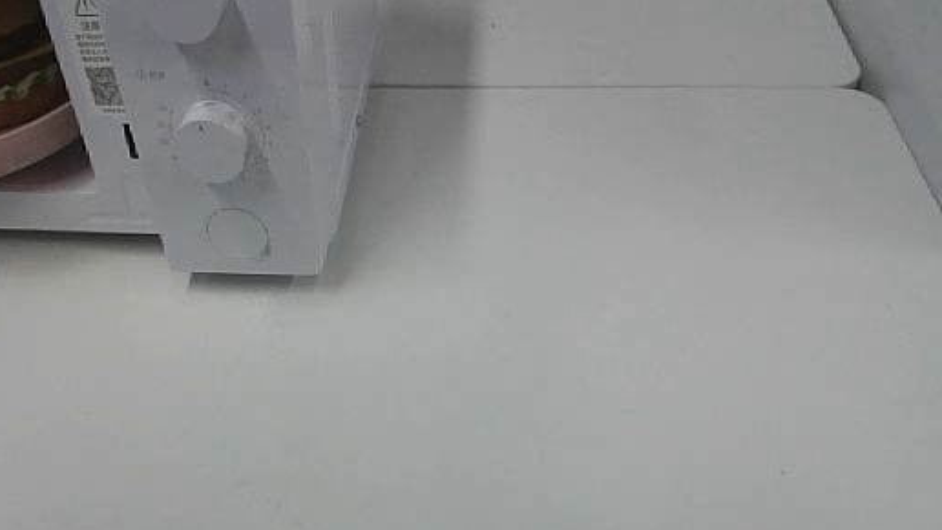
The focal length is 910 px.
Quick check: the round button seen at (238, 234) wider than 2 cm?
yep
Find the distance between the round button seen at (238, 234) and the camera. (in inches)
19.6 in
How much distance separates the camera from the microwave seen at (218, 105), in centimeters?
43.7 cm
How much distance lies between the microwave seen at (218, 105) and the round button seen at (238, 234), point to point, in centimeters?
7.8 cm
